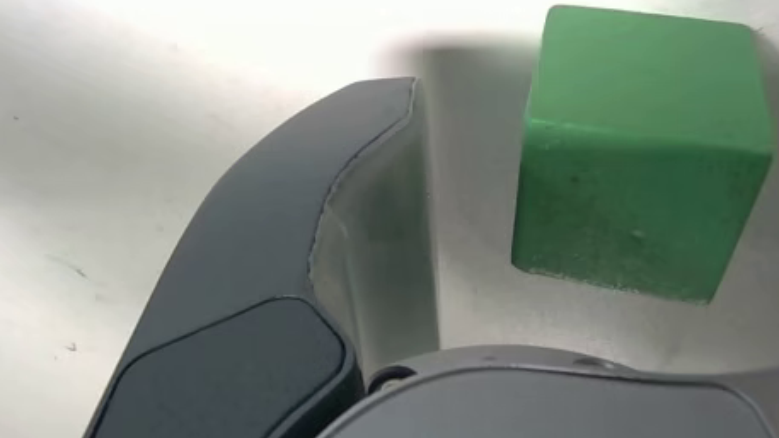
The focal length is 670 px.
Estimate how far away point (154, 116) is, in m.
0.194
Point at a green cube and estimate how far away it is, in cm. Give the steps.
Position in the image: (648, 145)
Endpoints: (524, 141), (768, 168)
Apparent size = √((768 - 524)² + (168 - 141)²) = 245 px
Real size ≈ 3.7 cm
Distance from the camera = focal length · real size / apparent size = 670 · 3.7 / 245 = 10.1 cm
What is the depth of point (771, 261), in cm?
16.9
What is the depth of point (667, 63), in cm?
11.8
